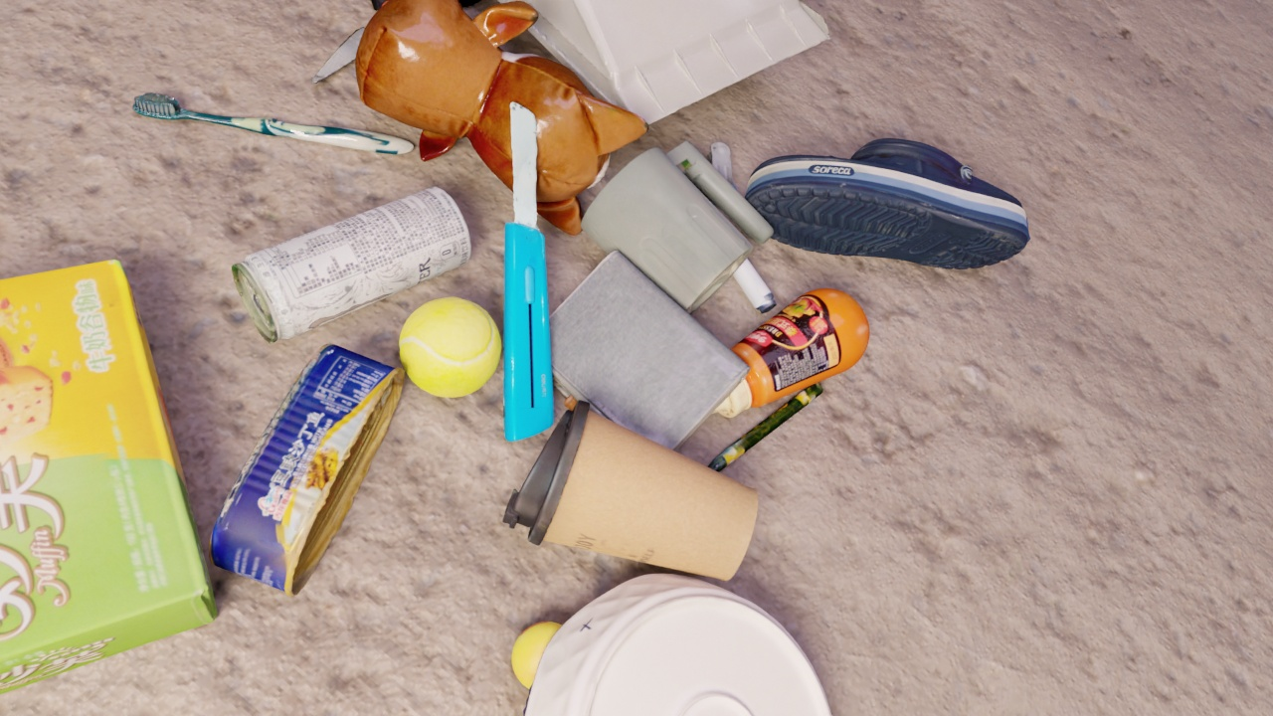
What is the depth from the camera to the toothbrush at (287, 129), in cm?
65.9
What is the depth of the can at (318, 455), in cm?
53.2
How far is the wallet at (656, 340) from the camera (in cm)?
63.4
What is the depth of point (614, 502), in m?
0.52
